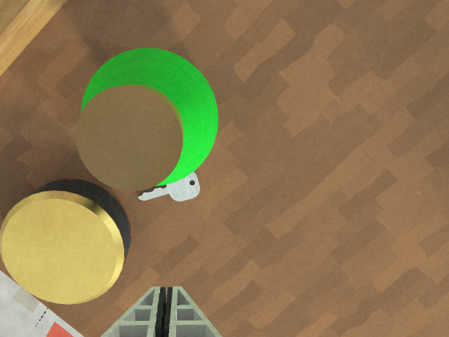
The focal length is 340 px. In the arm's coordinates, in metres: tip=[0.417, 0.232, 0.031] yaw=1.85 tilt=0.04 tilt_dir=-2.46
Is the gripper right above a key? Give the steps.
Key: at (176, 189)
Going straight down, the gripper lands at: (180, 198)
Gap right in the picture ≈ -0.002 m
Gap up in the picture ≈ 0.006 m
Picture right, in the arm's axes = (cos(yaw), sin(yaw)) = (cos(1.85), sin(1.85)) = (-0.276, 0.961)
Picture up, in the arm's axes = (-sin(yaw), cos(yaw)) = (-0.961, -0.276)
Move = gap right × picture right + gap up × picture up = -0.002 × (-0.276, 0.961) + 0.006 × (-0.961, -0.276) = (-0.005, -0.004) m
Target = tip + move = (0.417, 0.232) + (-0.005, -0.004) = (0.412, 0.228) m
Distance to move = √((-0.005)² + (-0.004)²) = 0.006 m
Lined up (within 0.02 m)? 0.006 < 0.02, so yes
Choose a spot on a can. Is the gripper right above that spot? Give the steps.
Can: at (66, 241)
Going straight down, the gripper lands at: (180, 198)
Gap right in the picture ≈ -0.074 m
Gap up in the picture ≈ -0.018 m
Picture right, in the arm's axes = (cos(yaw), sin(yaw)) = (cos(1.85), sin(1.85)) = (-0.276, 0.961)
Picture up, in the arm's axes = (-sin(yaw), cos(yaw)) = (-0.961, -0.276)
Move = gap right × picture right + gap up × picture up = -0.074 × (-0.276, 0.961) + (-0.018) × (-0.961, -0.276) = (0.038, -0.066) m
Target = tip + move = (0.417, 0.232) + (0.038, -0.066) = (0.455, 0.166) m
Distance to move = √(0.038² + (-0.066)²) = 0.076 m
Lined up (within 0.02 m)? 0.076 ≥ 0.02, so no
